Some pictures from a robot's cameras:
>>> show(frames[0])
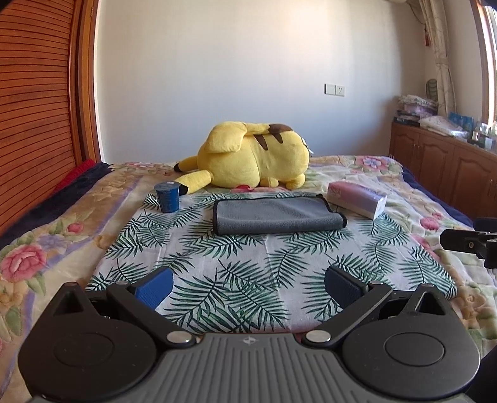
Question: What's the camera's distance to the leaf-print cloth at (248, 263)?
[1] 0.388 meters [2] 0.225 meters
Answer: 1

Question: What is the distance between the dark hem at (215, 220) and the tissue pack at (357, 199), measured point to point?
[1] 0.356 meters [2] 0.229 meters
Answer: 1

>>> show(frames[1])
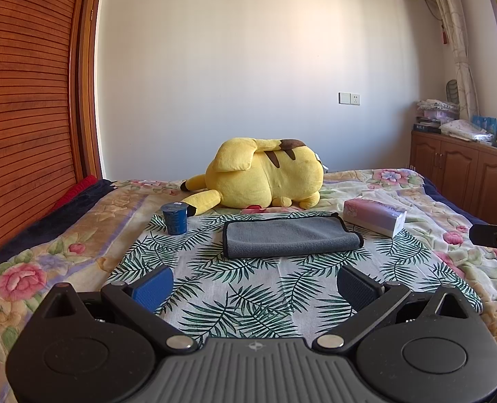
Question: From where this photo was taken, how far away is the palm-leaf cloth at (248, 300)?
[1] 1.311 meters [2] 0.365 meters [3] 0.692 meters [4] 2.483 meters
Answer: 2

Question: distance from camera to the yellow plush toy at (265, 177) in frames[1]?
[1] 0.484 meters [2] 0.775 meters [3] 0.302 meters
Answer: 2

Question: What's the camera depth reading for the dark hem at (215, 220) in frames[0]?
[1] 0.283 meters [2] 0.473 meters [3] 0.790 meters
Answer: 2

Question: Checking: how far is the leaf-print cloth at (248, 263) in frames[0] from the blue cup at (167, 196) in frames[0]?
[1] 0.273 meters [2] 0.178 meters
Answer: 1

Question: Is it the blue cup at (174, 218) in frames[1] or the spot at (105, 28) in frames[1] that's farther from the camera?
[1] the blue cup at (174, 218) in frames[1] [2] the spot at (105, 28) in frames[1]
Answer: 2

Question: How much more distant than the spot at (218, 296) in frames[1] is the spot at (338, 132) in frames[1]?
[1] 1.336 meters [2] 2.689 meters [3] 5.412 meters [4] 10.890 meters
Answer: 1

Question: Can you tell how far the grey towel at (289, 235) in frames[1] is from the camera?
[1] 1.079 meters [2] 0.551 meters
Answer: 2

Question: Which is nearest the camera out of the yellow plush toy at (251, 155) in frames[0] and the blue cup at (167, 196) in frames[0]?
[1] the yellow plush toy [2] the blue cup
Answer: 2

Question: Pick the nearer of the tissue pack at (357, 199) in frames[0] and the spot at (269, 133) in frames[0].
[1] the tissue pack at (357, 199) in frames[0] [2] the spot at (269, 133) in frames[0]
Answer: 1

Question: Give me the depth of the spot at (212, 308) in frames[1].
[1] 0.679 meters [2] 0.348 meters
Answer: 2

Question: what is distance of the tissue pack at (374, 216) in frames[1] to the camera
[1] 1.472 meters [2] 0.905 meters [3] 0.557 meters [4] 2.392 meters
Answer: 3

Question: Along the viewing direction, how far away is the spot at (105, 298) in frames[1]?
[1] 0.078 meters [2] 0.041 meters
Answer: 1

